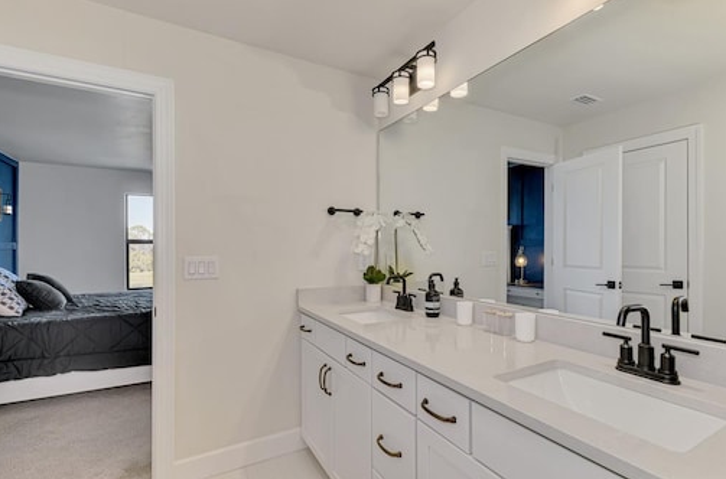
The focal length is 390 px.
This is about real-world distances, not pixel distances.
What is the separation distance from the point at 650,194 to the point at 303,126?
6.15 feet

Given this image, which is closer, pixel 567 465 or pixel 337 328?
pixel 567 465

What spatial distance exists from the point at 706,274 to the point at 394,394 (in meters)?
1.04

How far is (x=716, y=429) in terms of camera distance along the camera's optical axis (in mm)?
828

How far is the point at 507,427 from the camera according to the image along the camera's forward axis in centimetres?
90

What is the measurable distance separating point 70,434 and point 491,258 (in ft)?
9.64

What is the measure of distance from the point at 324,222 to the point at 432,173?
743 millimetres

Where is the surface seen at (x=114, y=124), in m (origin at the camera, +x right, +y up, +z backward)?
(-2.51, 1.16, -4.21)

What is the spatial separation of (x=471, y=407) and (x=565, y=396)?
389mm

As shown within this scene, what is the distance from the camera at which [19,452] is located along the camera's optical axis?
2460 millimetres

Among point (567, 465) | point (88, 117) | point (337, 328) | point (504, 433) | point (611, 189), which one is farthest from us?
point (88, 117)

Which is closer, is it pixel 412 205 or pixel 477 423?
pixel 477 423

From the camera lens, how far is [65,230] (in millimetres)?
6166

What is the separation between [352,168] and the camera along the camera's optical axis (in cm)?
262

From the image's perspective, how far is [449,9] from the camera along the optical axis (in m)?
1.93

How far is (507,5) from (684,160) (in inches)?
40.4

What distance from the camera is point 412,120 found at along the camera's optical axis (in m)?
2.46

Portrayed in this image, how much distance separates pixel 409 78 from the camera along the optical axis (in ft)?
7.45

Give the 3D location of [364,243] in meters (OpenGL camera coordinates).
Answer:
(0.02, -0.03, -2.45)

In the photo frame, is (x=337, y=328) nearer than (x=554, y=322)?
No

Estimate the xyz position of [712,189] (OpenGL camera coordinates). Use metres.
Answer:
(1.01, 0.14, -1.08)

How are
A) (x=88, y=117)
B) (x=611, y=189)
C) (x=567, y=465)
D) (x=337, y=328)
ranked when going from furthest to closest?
1. (x=88, y=117)
2. (x=337, y=328)
3. (x=611, y=189)
4. (x=567, y=465)

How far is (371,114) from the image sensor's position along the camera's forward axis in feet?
8.84
